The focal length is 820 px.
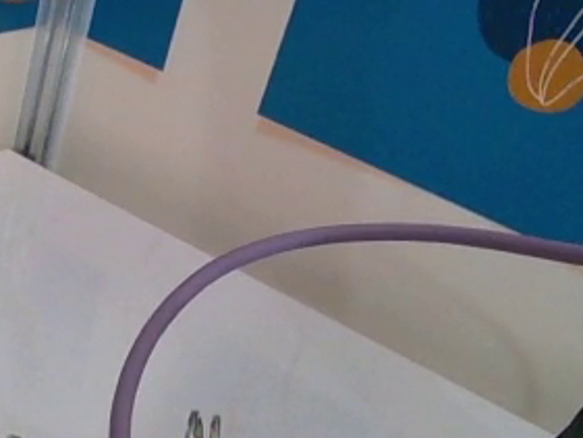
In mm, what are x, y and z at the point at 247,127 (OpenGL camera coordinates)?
(-44, 91, -808)

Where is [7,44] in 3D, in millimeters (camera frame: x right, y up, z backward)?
(-286, 176, -789)

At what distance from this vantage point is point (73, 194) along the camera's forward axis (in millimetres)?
803

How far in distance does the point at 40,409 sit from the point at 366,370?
287mm

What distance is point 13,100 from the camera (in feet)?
2.760

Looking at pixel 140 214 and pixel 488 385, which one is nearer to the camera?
pixel 488 385

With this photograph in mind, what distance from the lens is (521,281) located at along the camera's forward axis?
75.6 centimetres

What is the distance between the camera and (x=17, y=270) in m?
0.658

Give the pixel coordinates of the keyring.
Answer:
(193, 432)

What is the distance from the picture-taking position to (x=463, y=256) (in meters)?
0.769

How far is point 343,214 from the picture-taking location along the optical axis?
0.799 metres

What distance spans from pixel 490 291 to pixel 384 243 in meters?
0.103

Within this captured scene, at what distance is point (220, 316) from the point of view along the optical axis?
702 mm

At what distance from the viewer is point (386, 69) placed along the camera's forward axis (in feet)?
2.439

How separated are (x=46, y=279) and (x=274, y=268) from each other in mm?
258

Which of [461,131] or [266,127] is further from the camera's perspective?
[266,127]

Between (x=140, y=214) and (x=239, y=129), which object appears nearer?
(x=239, y=129)

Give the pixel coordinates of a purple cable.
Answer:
(384,231)

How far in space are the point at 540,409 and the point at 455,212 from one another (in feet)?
0.645
